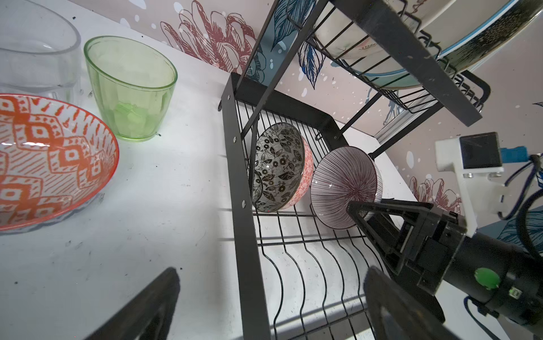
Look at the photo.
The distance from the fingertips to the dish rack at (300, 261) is 20.3 cm.
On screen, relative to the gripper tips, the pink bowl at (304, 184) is higher.
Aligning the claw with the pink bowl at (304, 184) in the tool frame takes 4.3 cm to the right and 3.3 cm down.
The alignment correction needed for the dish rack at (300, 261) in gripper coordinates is 4.6 cm to the right and 15.1 cm down.
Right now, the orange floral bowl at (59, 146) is 24.1 cm from the gripper tips.
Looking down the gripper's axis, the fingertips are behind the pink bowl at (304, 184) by 13.1 cm.
